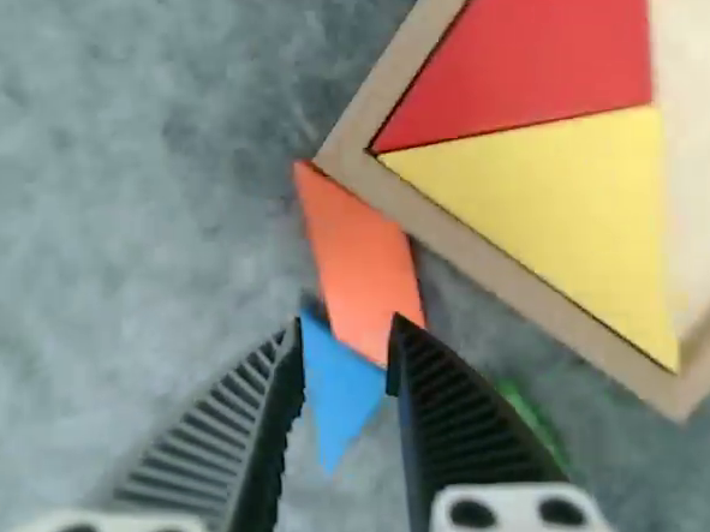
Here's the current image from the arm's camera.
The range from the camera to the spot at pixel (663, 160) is 5 inches.
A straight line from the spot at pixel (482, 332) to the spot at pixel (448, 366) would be 2 inches long.
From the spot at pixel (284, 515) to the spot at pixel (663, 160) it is 6 inches.
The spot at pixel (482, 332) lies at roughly 6 inches from the camera.
